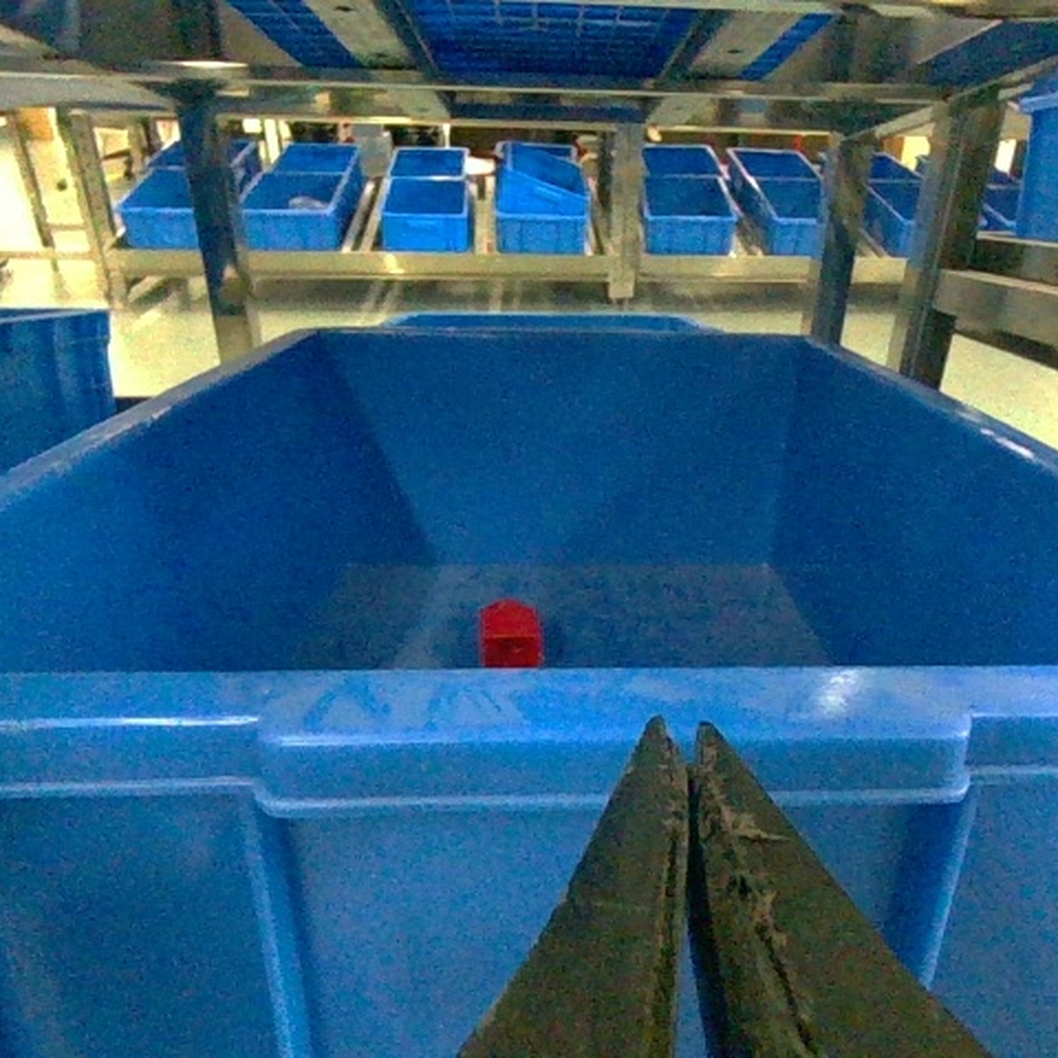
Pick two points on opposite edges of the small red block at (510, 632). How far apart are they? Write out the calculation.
Physical span ≈ 3.4 cm
Opposite edges: (479, 632), (543, 632)
Span in pixels = 543 - 479 = 64 px
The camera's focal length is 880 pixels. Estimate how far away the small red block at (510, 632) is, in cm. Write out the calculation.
Distance from the camera = focal length × physical span / span in pixels = 880 × 3.4 / 64 = 46.8 cm
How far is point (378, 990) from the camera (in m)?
0.18
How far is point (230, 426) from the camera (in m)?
0.42
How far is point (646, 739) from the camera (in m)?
0.09
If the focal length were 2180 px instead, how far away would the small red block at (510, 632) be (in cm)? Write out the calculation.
Distance from the camera = focal length × physical span / span in pixels = 2180 × 3.4 / 64 = 115.8 cm
